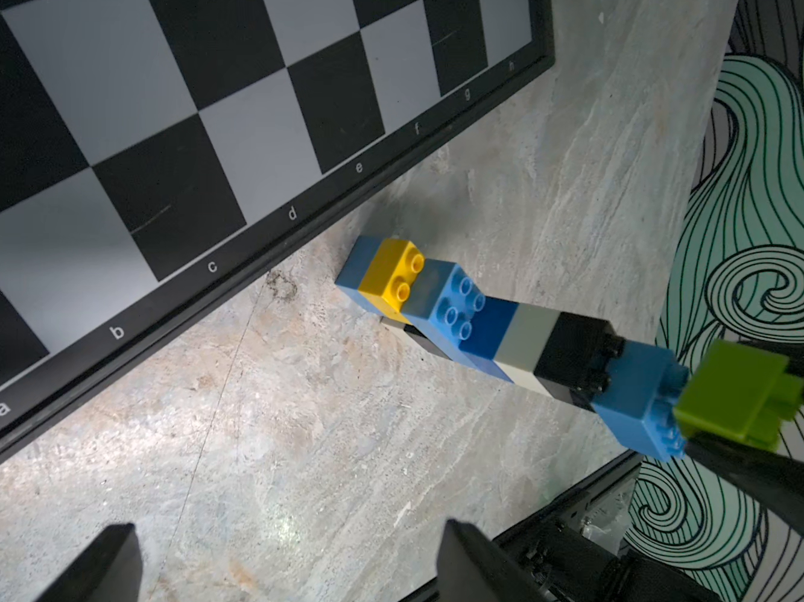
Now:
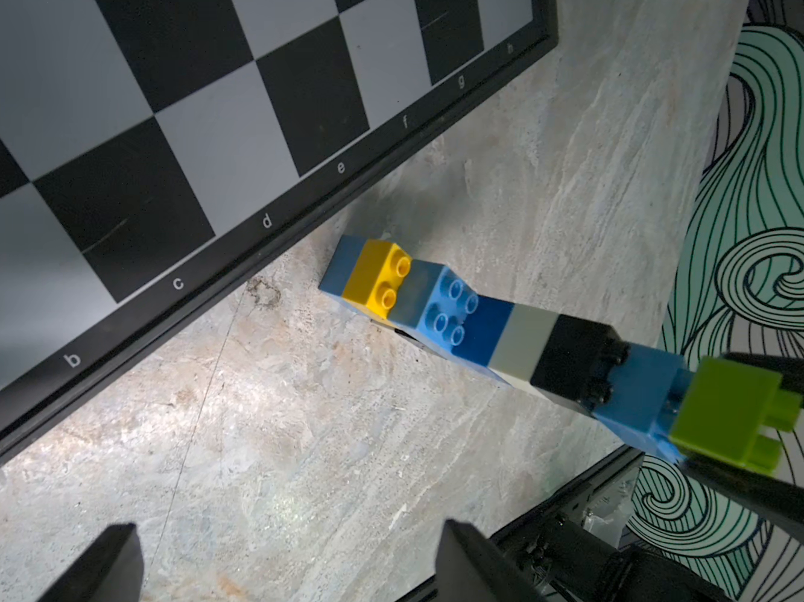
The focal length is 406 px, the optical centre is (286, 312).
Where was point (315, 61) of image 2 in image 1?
[338, 70]
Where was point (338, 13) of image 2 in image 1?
[359, 28]
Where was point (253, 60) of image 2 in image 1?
[285, 67]
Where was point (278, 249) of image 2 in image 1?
[301, 240]
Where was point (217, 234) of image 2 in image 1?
[248, 222]
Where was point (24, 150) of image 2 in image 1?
[86, 138]
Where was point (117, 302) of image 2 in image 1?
[159, 281]
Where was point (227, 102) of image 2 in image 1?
[261, 104]
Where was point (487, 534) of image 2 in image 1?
[488, 536]
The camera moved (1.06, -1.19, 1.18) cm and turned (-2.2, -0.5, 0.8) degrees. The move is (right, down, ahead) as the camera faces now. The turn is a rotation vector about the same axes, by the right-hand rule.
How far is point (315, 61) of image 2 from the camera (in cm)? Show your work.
In image 1: (338, 70)
Lens distortion: small, but non-square pixels can throw off triangulation
Depth by eye ≈ 14.8 cm
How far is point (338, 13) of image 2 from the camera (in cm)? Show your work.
In image 1: (359, 28)
Lens distortion: small, but non-square pixels can throw off triangulation
Depth by eye ≈ 14.8 cm
